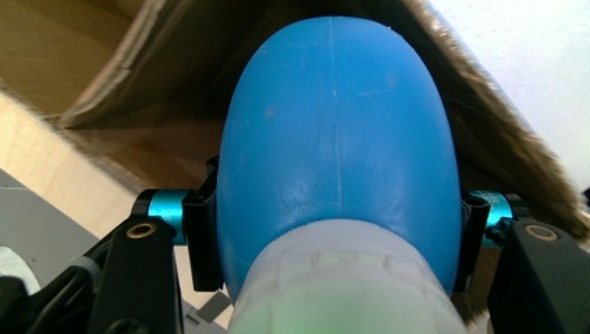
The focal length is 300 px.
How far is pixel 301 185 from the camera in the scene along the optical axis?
0.233 ft

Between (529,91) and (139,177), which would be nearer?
(139,177)

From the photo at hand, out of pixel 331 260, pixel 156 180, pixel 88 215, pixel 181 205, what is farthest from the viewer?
pixel 88 215

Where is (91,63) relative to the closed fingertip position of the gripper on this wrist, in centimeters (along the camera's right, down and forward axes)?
(-9.8, -5.3, 1.7)

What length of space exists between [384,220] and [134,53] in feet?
0.262

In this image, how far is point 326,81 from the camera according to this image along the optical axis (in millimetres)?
75

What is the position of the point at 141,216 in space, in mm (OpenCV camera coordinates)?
(-40, 13, 78)

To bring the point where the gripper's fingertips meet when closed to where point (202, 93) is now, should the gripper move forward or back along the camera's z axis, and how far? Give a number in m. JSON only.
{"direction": "forward", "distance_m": 0.097}

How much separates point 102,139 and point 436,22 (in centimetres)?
10.6

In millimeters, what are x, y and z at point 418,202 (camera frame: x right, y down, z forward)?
(29, 8, 72)

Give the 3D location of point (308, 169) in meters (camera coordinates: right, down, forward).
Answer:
(0.003, 0.000, 0.072)

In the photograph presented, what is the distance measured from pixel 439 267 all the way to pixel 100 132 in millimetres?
110

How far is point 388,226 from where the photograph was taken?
0.070 m

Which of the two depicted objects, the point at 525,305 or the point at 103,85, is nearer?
the point at 525,305

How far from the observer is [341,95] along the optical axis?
0.074m

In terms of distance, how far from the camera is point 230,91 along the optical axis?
247 mm

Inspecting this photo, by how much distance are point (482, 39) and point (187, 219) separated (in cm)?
25.3

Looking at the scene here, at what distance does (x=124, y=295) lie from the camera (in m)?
0.054

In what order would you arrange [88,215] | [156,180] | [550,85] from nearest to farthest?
[156,180], [550,85], [88,215]

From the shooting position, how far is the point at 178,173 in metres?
0.103

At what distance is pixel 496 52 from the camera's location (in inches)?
9.12

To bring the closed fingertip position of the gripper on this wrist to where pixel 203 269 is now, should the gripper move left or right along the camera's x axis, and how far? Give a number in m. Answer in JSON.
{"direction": "left", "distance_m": 0.035}

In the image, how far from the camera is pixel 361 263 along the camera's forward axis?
56 millimetres

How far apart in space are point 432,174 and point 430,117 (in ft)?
0.048

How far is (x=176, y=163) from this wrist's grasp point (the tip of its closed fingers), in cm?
5.7

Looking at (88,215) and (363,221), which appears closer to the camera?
(363,221)

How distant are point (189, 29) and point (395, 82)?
8.2 centimetres
